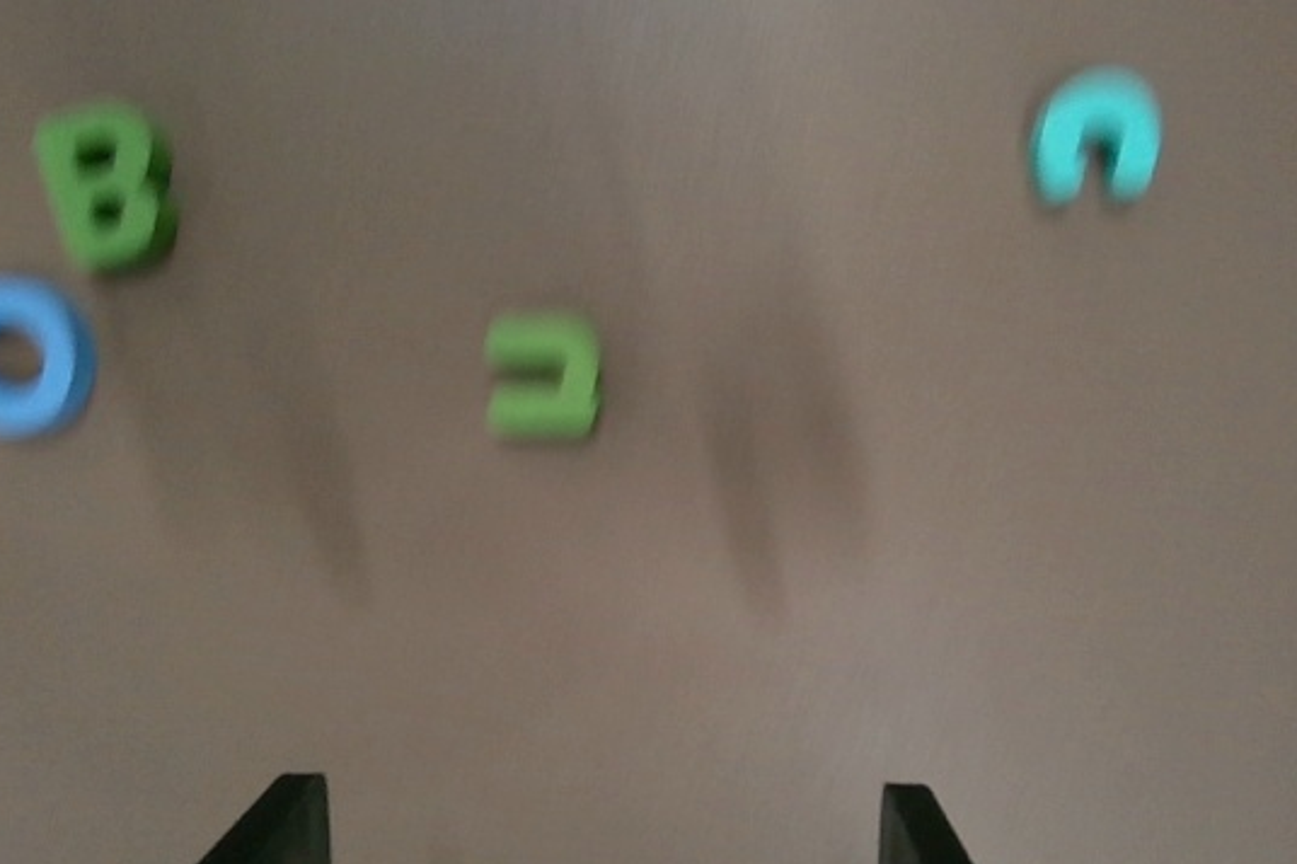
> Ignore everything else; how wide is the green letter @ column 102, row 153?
Around 26mm
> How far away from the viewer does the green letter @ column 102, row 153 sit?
Around 206mm
